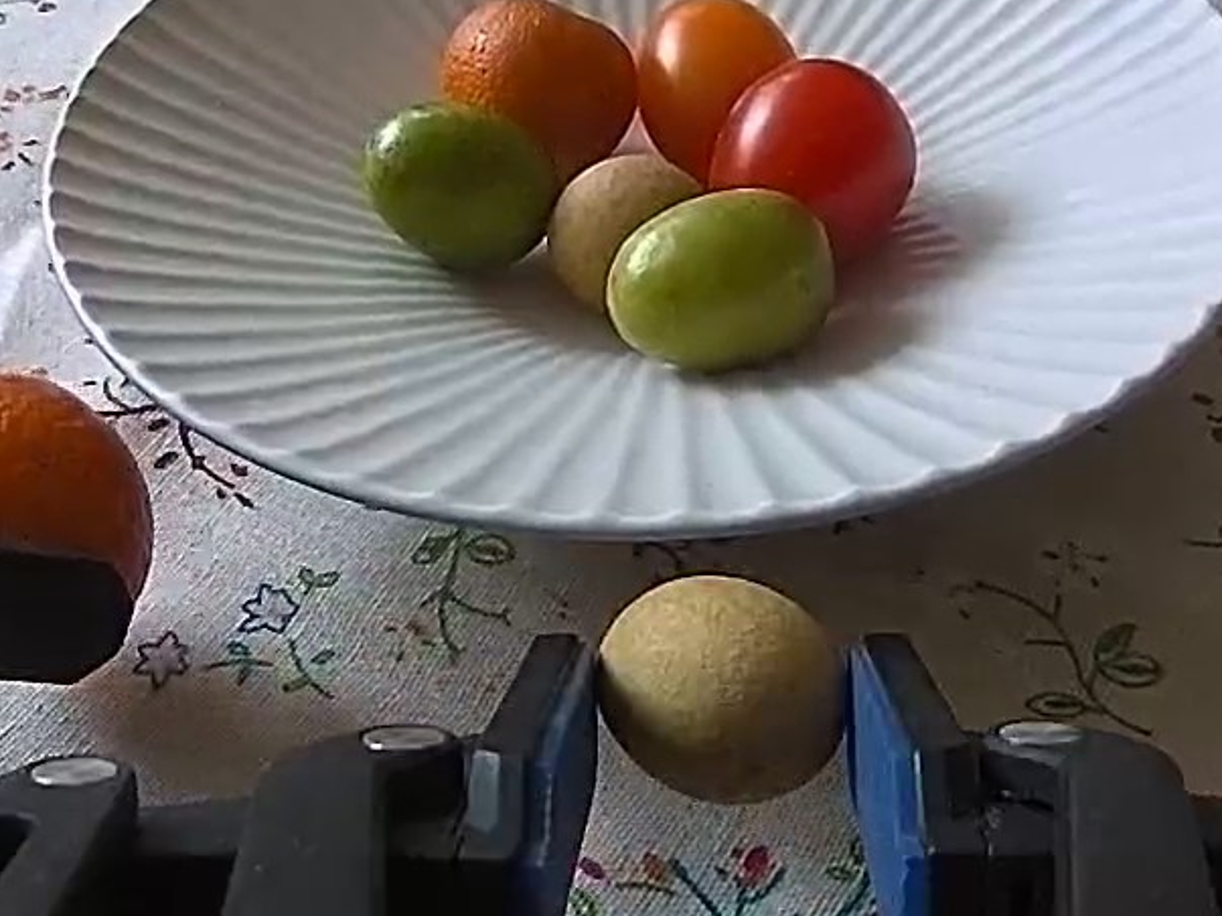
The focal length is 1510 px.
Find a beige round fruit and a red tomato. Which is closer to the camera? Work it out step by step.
Beige round fruit: pixel (712, 675), depth ≈ 13.3 cm
Red tomato: pixel (825, 136), depth ≈ 24.8 cm
Depths: 13.3 < 24.8
Closer to the camera: beige round fruit
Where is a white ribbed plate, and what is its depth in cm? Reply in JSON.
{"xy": [1085, 217], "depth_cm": 24.5}
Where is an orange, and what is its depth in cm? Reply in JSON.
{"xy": [3, 456], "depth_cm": 17.8}
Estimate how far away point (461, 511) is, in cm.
17.7
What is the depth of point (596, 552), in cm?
22.4
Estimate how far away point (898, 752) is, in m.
0.104
